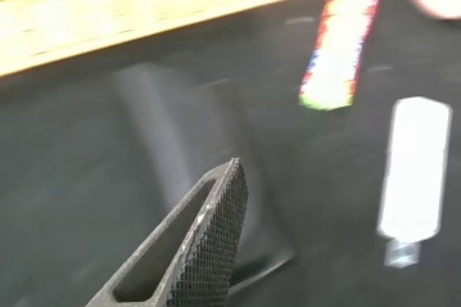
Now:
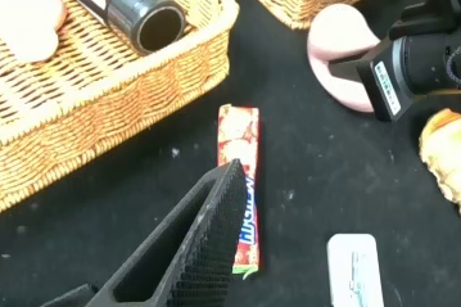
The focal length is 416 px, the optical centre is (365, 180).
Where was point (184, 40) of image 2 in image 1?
out of view
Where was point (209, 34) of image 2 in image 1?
out of view
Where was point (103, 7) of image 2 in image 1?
out of view
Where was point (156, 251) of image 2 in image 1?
on the gripper
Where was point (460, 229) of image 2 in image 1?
out of view
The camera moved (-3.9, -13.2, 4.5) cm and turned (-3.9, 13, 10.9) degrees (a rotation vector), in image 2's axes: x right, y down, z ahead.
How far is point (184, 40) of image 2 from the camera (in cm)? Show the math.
Same point in image 1: out of view, so can't triangulate
Depth by eye ≈ 27.3 cm
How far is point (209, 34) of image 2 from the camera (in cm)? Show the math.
Same point in image 1: out of view, so can't triangulate
Depth by eye ≈ 28.4 cm
